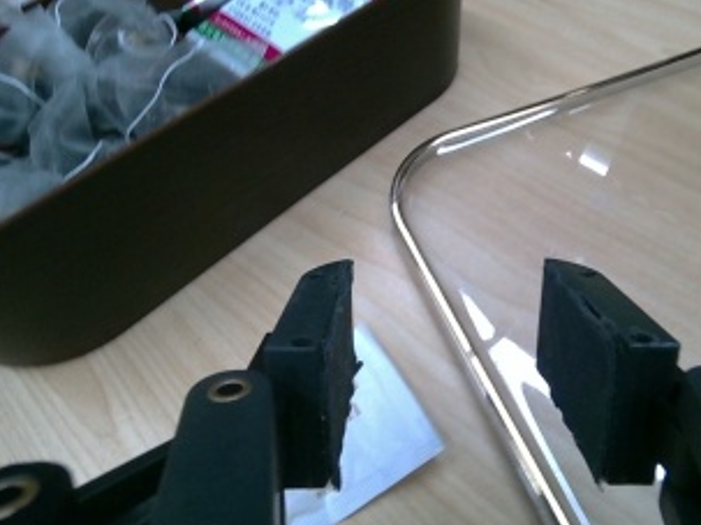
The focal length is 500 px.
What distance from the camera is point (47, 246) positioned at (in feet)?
0.488

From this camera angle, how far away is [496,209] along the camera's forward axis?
19.8 centimetres

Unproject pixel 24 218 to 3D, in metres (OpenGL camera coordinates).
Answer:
(-0.084, 0.011, -0.140)

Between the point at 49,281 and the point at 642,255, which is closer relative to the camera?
the point at 49,281

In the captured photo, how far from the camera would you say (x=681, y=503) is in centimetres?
6.0

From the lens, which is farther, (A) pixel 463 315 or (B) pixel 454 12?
(B) pixel 454 12

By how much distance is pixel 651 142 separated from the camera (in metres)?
0.208

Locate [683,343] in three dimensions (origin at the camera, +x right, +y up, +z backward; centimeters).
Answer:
(11.2, -2.7, -15.8)

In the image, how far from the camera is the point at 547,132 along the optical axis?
21.8 centimetres

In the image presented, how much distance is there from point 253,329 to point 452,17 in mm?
154

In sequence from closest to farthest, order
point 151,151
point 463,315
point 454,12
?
point 151,151 < point 463,315 < point 454,12

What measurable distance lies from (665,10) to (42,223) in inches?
12.09

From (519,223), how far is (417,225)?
0.040m

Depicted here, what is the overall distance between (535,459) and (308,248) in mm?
111

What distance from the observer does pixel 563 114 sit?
22.3 centimetres

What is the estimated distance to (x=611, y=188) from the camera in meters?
0.196

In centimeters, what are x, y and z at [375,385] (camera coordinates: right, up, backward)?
(0.9, -4.0, -16.4)

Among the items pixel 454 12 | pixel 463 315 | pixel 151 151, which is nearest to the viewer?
pixel 151 151

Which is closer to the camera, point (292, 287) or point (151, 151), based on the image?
point (151, 151)

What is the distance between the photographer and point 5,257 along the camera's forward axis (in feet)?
0.469

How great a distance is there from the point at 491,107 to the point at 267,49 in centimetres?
10.5

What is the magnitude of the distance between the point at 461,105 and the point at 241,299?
0.135m

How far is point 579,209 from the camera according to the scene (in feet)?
0.633
